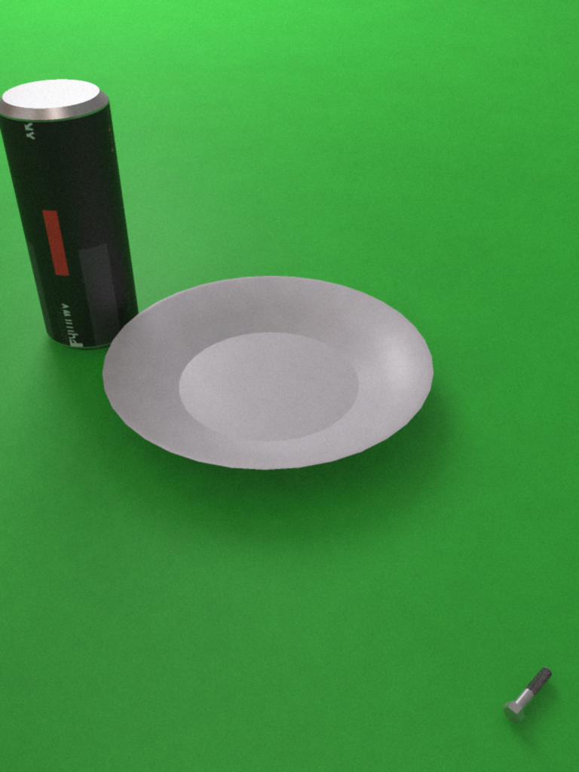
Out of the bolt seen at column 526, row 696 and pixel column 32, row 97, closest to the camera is the bolt seen at column 526, row 696.
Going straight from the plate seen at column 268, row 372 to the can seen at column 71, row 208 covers 12.9cm.
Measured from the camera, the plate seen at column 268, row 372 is 40.6cm away.
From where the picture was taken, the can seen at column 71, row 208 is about 37.4cm away.
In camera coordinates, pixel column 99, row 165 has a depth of 37.1cm.
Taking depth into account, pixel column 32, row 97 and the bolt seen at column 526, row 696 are 33.0cm apart.
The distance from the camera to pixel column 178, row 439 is 34.6cm.
